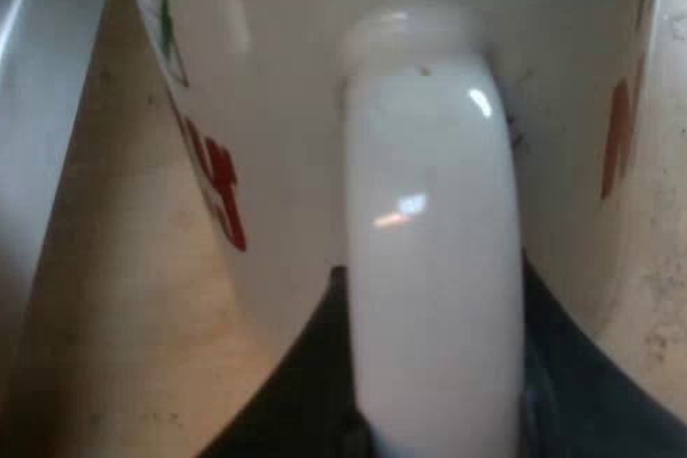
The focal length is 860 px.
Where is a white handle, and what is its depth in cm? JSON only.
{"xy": [432, 205], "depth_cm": 8.4}
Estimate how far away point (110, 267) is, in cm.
18.8
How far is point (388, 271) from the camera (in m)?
0.082
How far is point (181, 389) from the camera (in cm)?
16.9
